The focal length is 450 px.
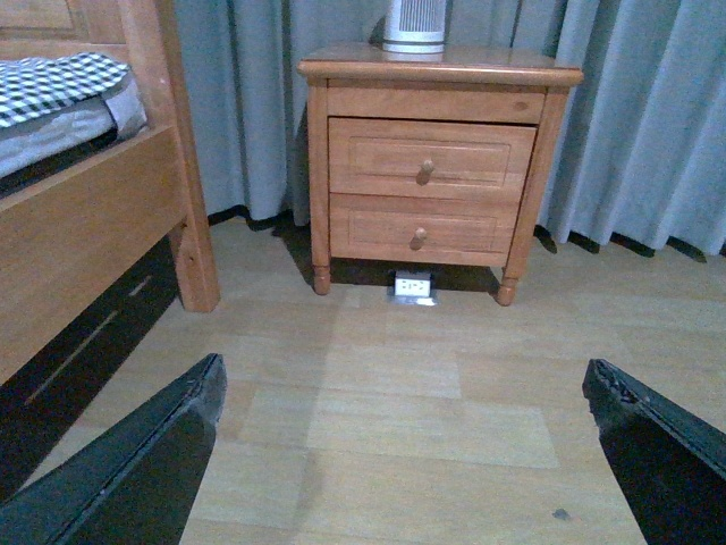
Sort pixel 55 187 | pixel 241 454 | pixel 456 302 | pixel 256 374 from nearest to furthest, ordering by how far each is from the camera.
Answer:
pixel 55 187, pixel 241 454, pixel 256 374, pixel 456 302

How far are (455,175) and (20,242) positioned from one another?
0.70 m

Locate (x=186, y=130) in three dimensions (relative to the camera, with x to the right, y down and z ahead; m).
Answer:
(-0.304, -0.257, 0.779)

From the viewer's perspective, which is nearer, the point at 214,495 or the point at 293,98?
the point at 214,495

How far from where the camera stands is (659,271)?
3.848ft

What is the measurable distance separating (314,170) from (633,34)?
0.77m

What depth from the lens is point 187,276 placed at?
91.5 centimetres

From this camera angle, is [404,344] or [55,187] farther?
[404,344]

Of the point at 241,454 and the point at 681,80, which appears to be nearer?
the point at 241,454

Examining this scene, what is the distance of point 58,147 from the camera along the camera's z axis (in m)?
0.56

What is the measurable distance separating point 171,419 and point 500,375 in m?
0.82

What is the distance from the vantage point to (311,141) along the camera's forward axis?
0.86 metres

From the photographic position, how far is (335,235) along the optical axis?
97.1 cm

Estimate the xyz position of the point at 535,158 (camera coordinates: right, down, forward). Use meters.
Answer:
(0.322, -0.224, 0.839)

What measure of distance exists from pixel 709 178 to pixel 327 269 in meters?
1.02

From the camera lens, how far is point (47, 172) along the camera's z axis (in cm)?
56.9

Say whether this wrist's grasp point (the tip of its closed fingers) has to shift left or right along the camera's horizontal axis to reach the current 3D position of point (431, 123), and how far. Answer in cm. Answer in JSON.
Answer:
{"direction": "right", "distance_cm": 11.9}

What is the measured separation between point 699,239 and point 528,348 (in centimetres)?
72.2

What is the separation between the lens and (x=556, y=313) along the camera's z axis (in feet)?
3.27

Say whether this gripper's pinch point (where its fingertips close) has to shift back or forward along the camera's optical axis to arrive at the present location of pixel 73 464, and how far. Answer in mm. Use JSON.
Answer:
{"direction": "back", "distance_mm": 35}

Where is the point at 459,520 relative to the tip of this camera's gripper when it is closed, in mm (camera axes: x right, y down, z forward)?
(119, 295, 489)

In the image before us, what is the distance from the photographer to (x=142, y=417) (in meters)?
0.08

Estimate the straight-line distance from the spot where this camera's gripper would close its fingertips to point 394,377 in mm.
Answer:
735

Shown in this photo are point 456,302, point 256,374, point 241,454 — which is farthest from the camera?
point 456,302

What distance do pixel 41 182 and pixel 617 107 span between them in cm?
116.7

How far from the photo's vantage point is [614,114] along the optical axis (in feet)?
3.55

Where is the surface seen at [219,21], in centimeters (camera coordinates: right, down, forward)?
(-34.2, -61.6, 107.2)
